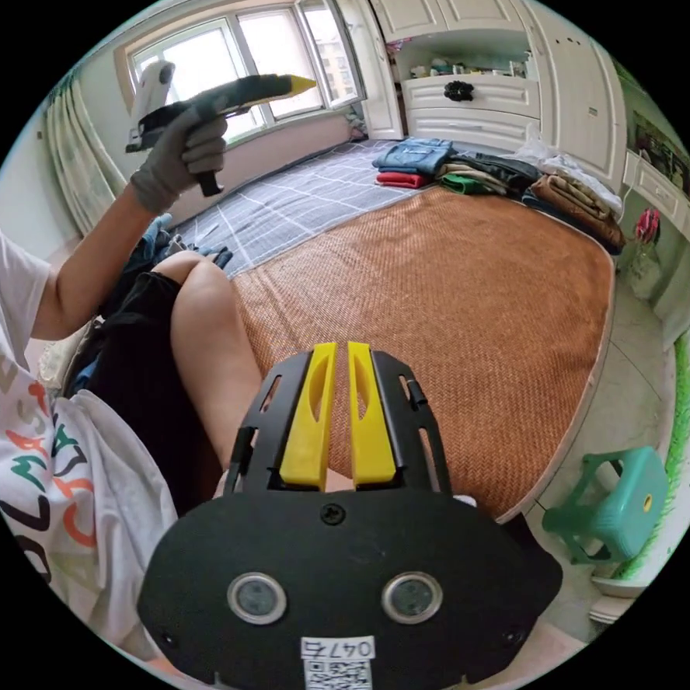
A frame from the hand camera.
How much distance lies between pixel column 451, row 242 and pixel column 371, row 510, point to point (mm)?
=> 490 mm
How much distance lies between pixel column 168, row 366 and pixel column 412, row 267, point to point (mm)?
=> 418 mm
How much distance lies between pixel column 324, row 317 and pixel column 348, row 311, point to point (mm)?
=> 39 mm
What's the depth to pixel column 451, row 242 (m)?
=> 0.40 m
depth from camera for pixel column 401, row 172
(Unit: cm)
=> 64 cm
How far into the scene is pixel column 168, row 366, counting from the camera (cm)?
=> 23 cm
